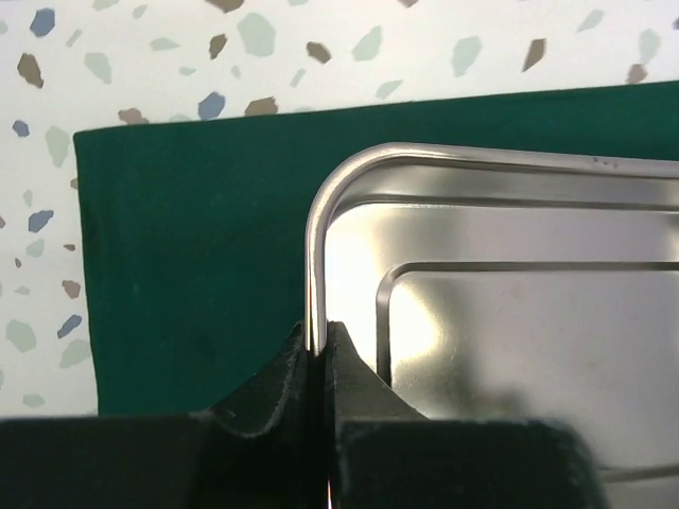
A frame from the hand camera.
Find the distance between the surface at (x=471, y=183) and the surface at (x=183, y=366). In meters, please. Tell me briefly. About 0.166 metres.
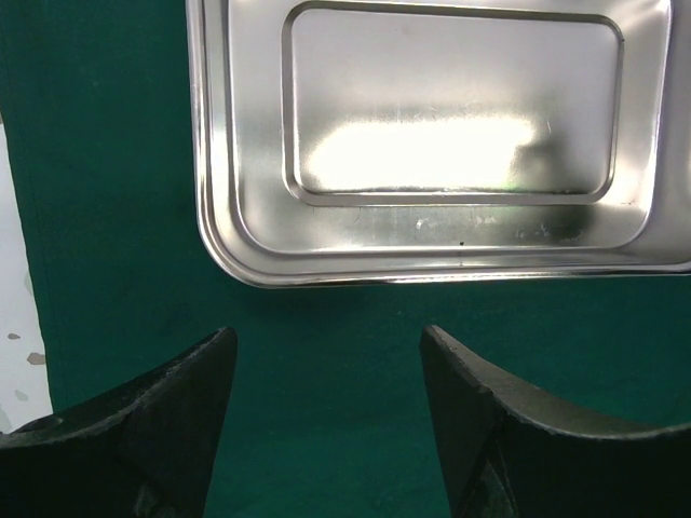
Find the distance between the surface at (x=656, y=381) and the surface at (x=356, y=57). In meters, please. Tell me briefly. About 0.247 metres.
